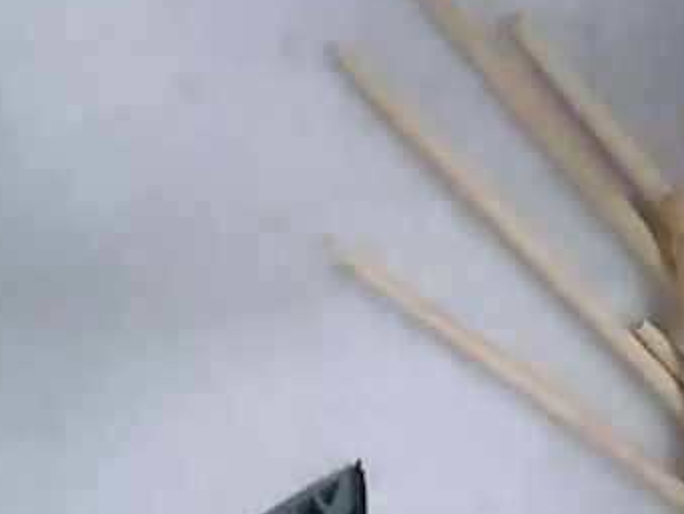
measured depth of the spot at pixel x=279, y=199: 8.5 inches.
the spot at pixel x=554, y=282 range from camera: 8.2 inches.
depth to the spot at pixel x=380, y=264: 8.4 inches.
